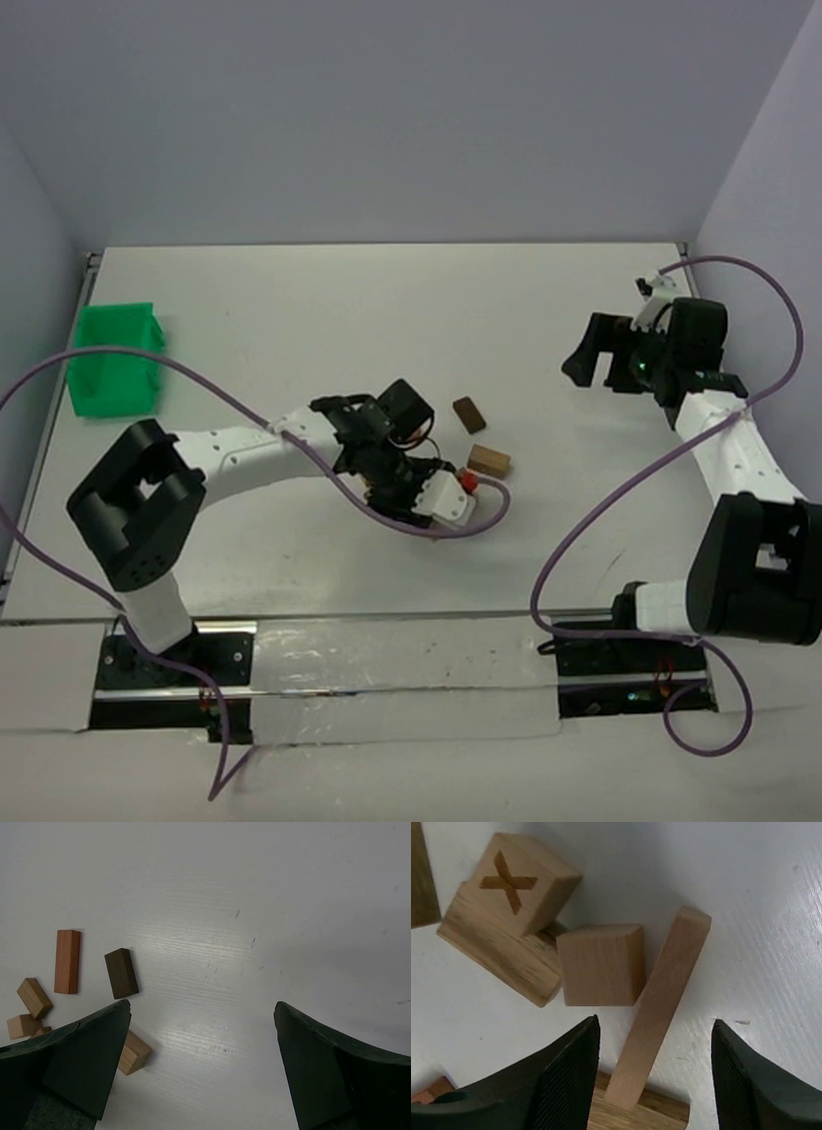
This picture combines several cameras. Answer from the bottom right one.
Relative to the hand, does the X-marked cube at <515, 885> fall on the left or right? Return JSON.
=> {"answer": "left"}
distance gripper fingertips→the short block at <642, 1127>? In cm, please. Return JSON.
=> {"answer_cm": 7.2}
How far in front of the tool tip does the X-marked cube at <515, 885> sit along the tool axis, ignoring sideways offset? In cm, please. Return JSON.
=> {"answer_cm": 4.5}
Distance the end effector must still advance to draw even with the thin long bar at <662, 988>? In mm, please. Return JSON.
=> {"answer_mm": 19}
